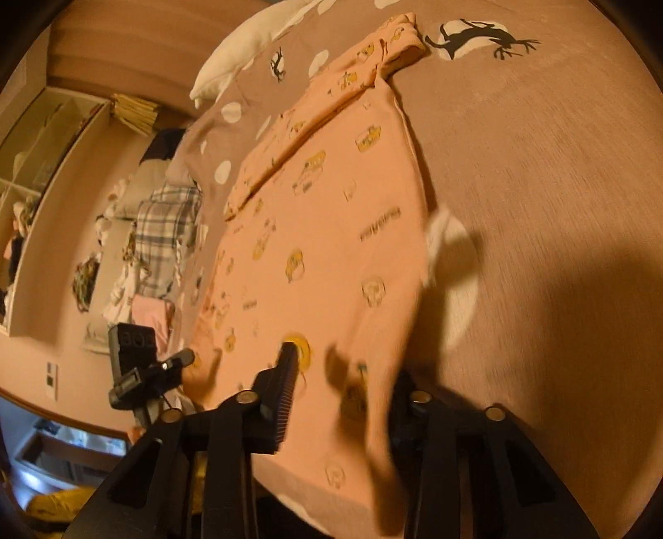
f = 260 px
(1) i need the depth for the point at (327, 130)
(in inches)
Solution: Approximately 7.9 inches.
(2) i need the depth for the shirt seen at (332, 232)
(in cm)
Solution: Looks like 15.0 centimeters.
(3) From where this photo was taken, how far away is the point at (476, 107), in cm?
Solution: 8.6 centimeters or so.
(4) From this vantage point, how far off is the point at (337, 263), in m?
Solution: About 0.138 meters from the camera.
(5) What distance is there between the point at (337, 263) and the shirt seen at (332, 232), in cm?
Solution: Looks like 2.3 centimeters.
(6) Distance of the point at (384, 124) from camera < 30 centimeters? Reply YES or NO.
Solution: YES
